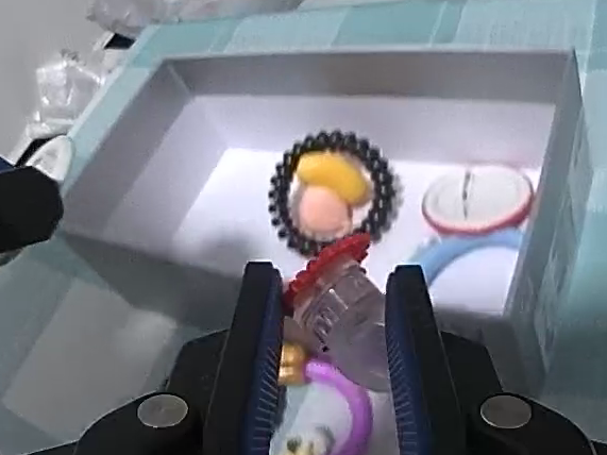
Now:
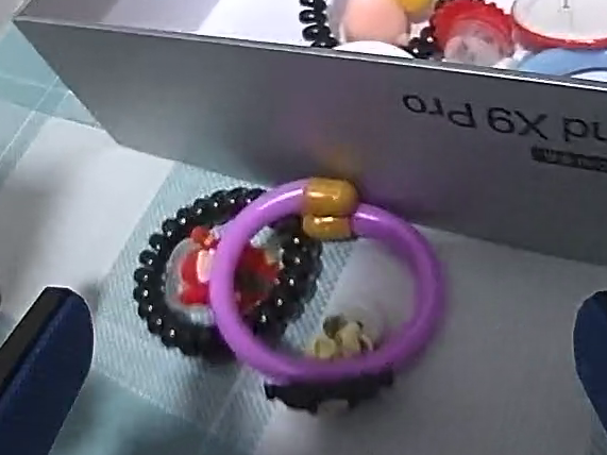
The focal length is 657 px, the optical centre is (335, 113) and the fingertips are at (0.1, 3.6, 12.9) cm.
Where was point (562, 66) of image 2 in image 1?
[454, 251]
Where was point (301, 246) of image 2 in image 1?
[273, 391]
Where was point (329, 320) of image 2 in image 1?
[290, 441]
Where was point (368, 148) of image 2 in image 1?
[315, 317]
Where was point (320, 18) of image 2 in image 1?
[283, 209]
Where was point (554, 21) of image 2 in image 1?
[454, 210]
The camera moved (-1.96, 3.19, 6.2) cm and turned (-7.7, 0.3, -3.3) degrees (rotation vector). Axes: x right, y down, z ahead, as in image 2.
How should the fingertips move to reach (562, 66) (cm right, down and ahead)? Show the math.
Match in image 1: (454, 251)
Lens distortion: small
Without the rotation = (454, 251) rotated by (7.7, -0.3, 3.3) degrees = (443, 167)
Disparity in x = 443 - 562 = -119 px
Pixels from centre = 443 - 335 = 108 px
Depth = (focal length · move right - pixels from centre · move ahead) / disparity = (657 · (-1.96) - 108 · 6.2) / (-119) = (-1287.72 - 669.6) / (-119) = -1957.32 / (-119) = 16.4 cm
Right of the camera ≈ 6.0 cm
Down from the camera ≈ -1.2 cm
Offset = (right, down, depth) - fingertips = (6.0, -1.2, 16.4) - (0.1, 3.6, 12.9) = (5.9, -4.8, 3.5) cm
Would the fingertips close on that exact spot? no
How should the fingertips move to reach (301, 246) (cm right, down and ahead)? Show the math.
Match in image 1: (273, 391)
Lens distortion: too large to triangulate
Depth ≈ 16.4 cm
Right of the camera = (x - centre x) · depth / focal length = (301 - 335) · 16.4 / 657 = -0.8 cm
Down from the camera = (y - centre y) · depth / focal length = (246 - 113) · 16.4 / 657 = 3.3 cm
Offset = (right, down, depth) - fingertips = (-0.8, 3.3, 16.4) - (0.1, 3.6, 12.9) = (-0.9, -0.3, 3.5) cm
Would the fingertips close on that exact spot? no
